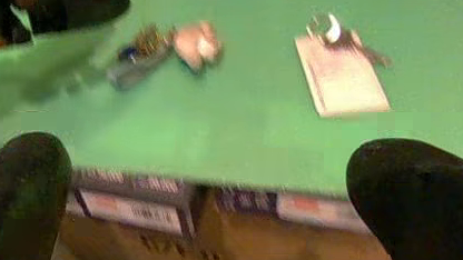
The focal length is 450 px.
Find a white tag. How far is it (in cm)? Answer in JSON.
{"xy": [343, 80], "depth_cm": 33.3}
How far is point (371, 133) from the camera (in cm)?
30.5
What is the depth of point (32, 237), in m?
0.079
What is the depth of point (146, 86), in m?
0.360
